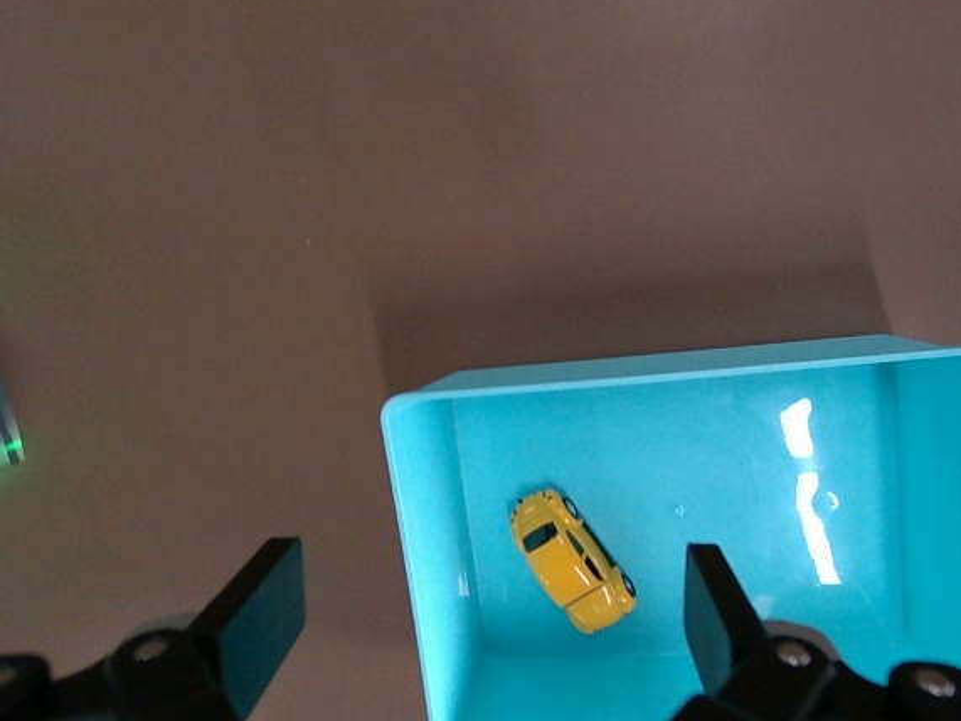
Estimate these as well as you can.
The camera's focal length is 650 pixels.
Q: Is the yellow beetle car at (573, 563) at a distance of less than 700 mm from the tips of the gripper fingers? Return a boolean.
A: true
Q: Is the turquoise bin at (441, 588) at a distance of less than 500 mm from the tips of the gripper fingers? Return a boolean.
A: true
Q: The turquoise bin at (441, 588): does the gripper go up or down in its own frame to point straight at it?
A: down
